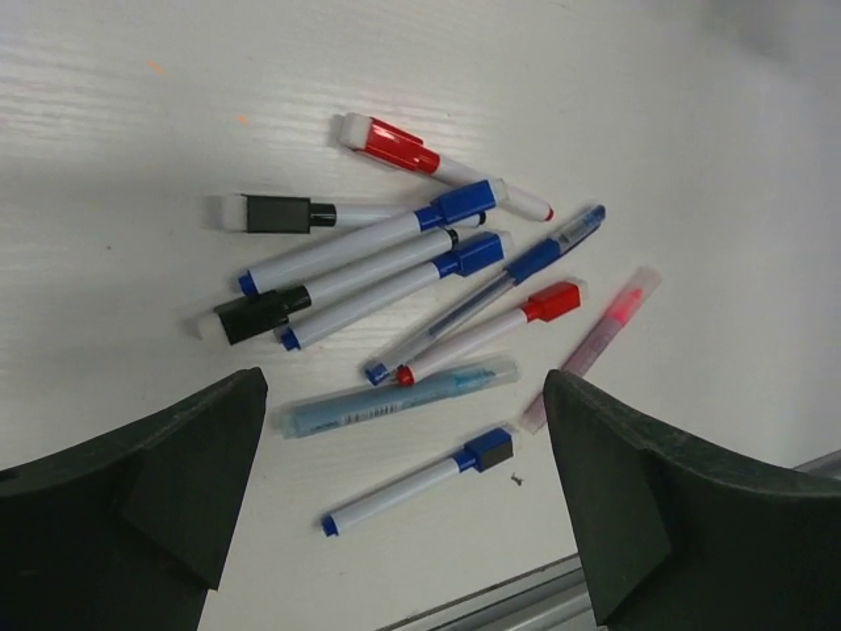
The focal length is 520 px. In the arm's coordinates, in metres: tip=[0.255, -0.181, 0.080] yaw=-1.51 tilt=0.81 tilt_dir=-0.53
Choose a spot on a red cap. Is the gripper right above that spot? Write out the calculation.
Red cap: at (561, 296)
Going straight down, the gripper lands at: (328, 330)
Offset right in the image: about 0.122 m
Offset up in the image: about 0.002 m
Image right, in the arm's axes = (cos(yaw), sin(yaw)) = (cos(-1.51), sin(-1.51)) = (0.061, -0.998)
Image up, in the arm's axes = (-sin(yaw), cos(yaw)) = (0.998, 0.061)
Move = offset right * image right + offset up * image up = 0.122 * (0.061, -0.998) + 0.002 * (0.998, 0.061) = (0.009, -0.122) m
New position = tip + move = (0.255, -0.181) + (0.009, -0.122) = (0.264, -0.303) m
Length of the move = sqrt(0.009^2 + (-0.122)^2) = 0.122 m
Lined up (within 0.02 m)? 0.122 >= 0.02, so no
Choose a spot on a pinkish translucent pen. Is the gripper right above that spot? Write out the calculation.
Pinkish translucent pen: at (647, 279)
Going straight down, the gripper lands at: (328, 330)
Offset right in the image: about 0.202 m
Offset up in the image: about 0.002 m
Image right, in the arm's axes = (cos(yaw), sin(yaw)) = (cos(-1.51), sin(-1.51)) = (0.061, -0.998)
Image up, in the arm's axes = (-sin(yaw), cos(yaw)) = (0.998, 0.061)
Move = offset right * image right + offset up * image up = 0.202 * (0.061, -0.998) + 0.002 * (0.998, 0.061) = (0.014, -0.201) m
New position = tip + move = (0.255, -0.181) + (0.014, -0.201) = (0.269, -0.382) m
Length of the move = sqrt(0.014^2 + (-0.201)^2) = 0.201 m
Lined up (within 0.02 m)? 0.201 >= 0.02, so no
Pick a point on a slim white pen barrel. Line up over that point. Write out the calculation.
Slim white pen barrel: at (346, 518)
Going straight down, the gripper lands at: (328, 330)
Offset right in the image: about 0.006 m
Offset up in the image: about -0.090 m
Image right, in the arm's axes = (cos(yaw), sin(yaw)) = (cos(-1.51), sin(-1.51)) = (0.061, -0.998)
Image up, in the arm's axes = (-sin(yaw), cos(yaw)) = (0.998, 0.061)
Move = offset right * image right + offset up * image up = 0.006 * (0.061, -0.998) + (-0.090) * (0.998, 0.061) = (-0.089, -0.011) m
New position = tip + move = (0.255, -0.181) + (-0.089, -0.011) = (0.166, -0.192) m
Length of the move = sqrt((-0.089)^2 + (-0.011)^2) = 0.090 m
Lined up before moving (within 0.02 m)? 0.090 >= 0.02, so no
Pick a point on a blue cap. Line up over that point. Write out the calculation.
Blue cap: at (475, 197)
Going straight down, the gripper lands at: (328, 330)
Offset right in the image: about 0.057 m
Offset up in the image: about 0.051 m
Image right, in the arm's axes = (cos(yaw), sin(yaw)) = (cos(-1.51), sin(-1.51)) = (0.061, -0.998)
Image up, in the arm's axes = (-sin(yaw), cos(yaw)) = (0.998, 0.061)
Move = offset right * image right + offset up * image up = 0.057 * (0.061, -0.998) + 0.051 * (0.998, 0.061) = (0.054, -0.054) m
New position = tip + move = (0.255, -0.181) + (0.054, -0.054) = (0.309, -0.235) m
Length of the move = sqrt(0.054^2 + (-0.054)^2) = 0.076 m
Lined up before moving (within 0.02 m)? 0.076 >= 0.02, so no
